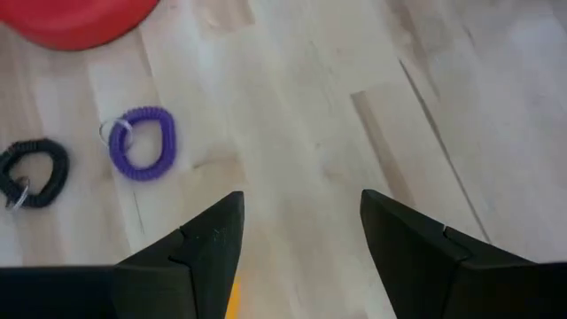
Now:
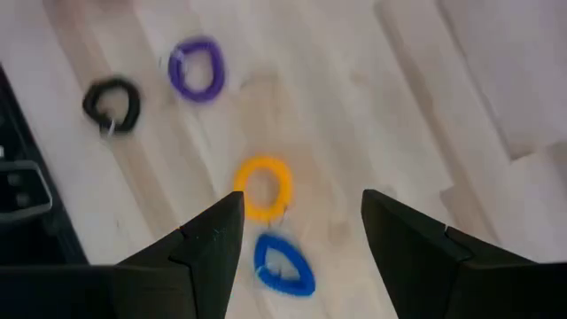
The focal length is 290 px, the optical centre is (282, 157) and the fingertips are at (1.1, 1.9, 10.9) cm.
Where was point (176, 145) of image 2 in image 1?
[101, 230]
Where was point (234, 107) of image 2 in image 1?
[180, 188]
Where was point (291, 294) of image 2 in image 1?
out of view
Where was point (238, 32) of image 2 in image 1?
[199, 108]
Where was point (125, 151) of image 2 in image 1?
[34, 230]
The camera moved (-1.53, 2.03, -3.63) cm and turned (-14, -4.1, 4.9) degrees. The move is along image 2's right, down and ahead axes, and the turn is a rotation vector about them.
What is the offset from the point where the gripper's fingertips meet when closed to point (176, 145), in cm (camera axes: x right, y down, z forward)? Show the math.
Match in image 1: (101, 230)
Lens distortion: small
Corrected for the turn = (101, 230) rotated by (14, 4.1, -4.9) degrees = (138, 169)
Disparity in x = 138 − 176 = -38 px
Pixels from centre = 138 − 282 = -144 px
Depth = (focal length × move right − pixels from centre × move ahead) / disparity = (290 × (-1.53) − (-144) × (-3.63)) / (-38) = (-443.7 − 522.72) / (-38) = -966.42 / (-38) = 25.4 cm
Right of the camera = (x − centre x) × depth / focal length = (176 − 282) × 25.4 / 290 = -9.3 cm
Down from the camera = (y − centre y) × depth / focal length = (145 − 157) × 25.4 / 290 = -1.1 cm
Offset = (right, down, depth) − fingertips = (-9.3, -1.1, 25.4) − (1.1, 1.9, 10.9) = (-10.4, -3.0, 14.5) cm
Would the fingertips close on that exact spot? no
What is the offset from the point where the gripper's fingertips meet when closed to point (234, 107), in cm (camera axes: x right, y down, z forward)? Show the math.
Match in image 1: (180, 188)
Lens distortion: small
Corrected for the turn = (180, 188) rotated by (14, 4.1, -4.9) degrees = (203, 125)
Disparity in x = 203 − 234 = -31 px
Pixels from centre = 203 − 282 = -79 px
Depth = (focal length × move right − pixels from centre × move ahead) / disparity = (290 × (-1.53) − (-79) × (-3.63)) / (-31) = (-443.7 − 286.77) / (-31) = -730.47 / (-31) = 23.6 cm
Right of the camera = (x − centre x) × depth / focal length = (234 − 282) × 23.6 / 290 = -3.9 cm
Down from the camera = (y − centre y) × depth / focal length = (107 − 157) × 23.6 / 290 = -4.1 cm
Offset = (right, down, depth) − fingertips = (-3.9, -4.1, 23.6) − (1.1, 1.9, 10.9) = (-5.0, -6.0, 12.7) cm
Would the fingertips close on that exact spot? no
